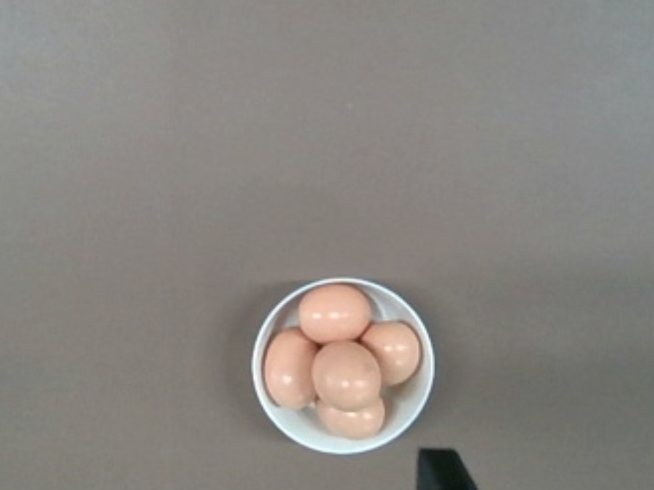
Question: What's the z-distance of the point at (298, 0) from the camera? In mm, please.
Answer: approx. 520 mm

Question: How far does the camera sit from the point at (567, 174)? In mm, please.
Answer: approx. 552 mm

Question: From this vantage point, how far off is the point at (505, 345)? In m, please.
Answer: approx. 0.569 m

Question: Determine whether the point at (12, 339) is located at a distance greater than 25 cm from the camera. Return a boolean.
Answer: true

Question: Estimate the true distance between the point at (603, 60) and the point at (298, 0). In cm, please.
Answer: approx. 21.3 cm

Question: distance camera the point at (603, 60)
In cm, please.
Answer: approx. 54.0 cm

